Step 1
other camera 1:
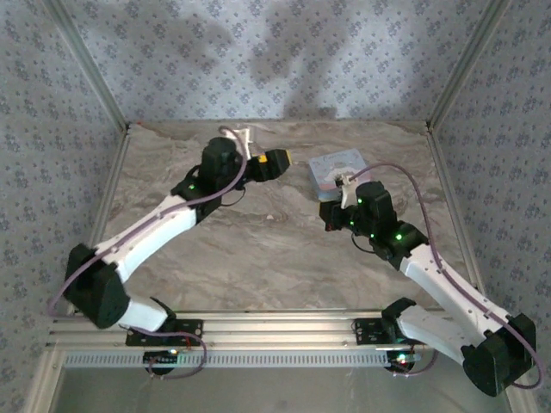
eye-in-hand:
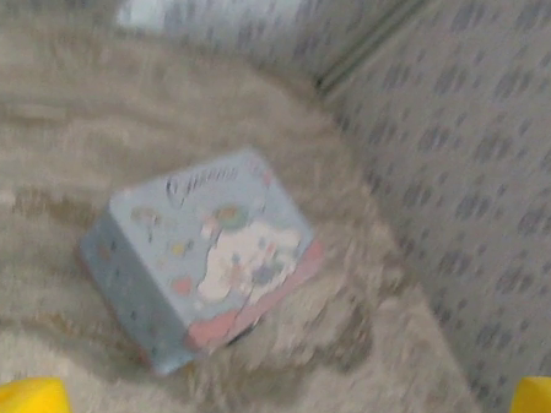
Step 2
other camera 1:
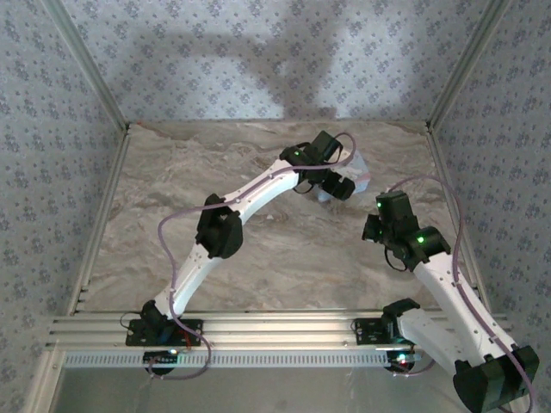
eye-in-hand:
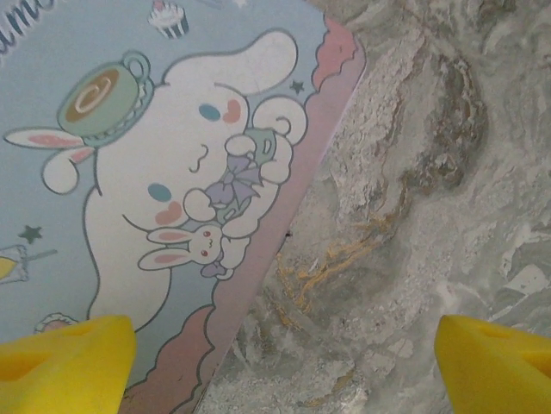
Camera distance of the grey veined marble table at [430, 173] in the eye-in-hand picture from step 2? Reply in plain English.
It's roughly 23.2 cm from the lens.

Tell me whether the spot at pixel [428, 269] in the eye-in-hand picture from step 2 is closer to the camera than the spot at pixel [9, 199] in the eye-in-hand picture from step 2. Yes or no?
no

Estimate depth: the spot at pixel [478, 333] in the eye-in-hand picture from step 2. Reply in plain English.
7.7 cm, roughly.

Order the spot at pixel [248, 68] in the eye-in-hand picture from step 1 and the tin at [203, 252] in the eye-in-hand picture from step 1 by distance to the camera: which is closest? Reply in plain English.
Pretty sure it's the tin at [203, 252] in the eye-in-hand picture from step 1.

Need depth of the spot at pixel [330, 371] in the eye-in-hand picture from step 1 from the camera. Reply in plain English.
The spot at pixel [330, 371] in the eye-in-hand picture from step 1 sits about 48.0 cm away.

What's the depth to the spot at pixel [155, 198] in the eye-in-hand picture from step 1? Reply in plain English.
Roughly 35.3 cm.

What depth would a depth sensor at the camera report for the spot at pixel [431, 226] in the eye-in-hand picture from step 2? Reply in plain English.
I'd say 22.6 cm.

